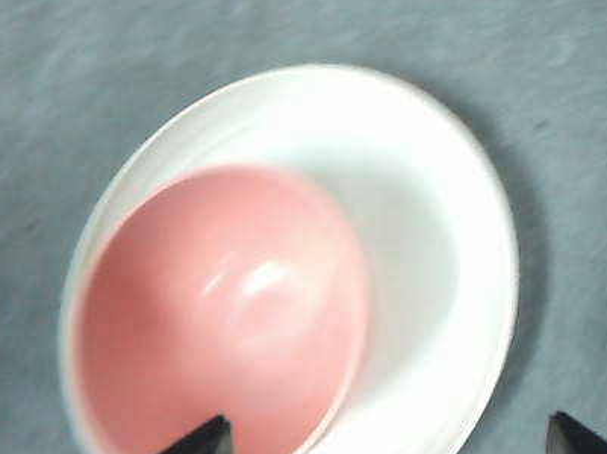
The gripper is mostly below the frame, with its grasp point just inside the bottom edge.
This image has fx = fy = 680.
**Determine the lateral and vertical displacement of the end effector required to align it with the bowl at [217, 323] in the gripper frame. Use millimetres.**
You'd move 78 millimetres left and 61 millimetres down.

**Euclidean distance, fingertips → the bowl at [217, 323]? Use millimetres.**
I estimate 202 millimetres.

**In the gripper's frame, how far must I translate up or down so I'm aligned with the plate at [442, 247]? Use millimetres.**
It's 21 millimetres down.

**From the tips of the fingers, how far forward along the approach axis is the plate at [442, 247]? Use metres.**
Approximately 0.166 metres.

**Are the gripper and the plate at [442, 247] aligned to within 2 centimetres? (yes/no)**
No

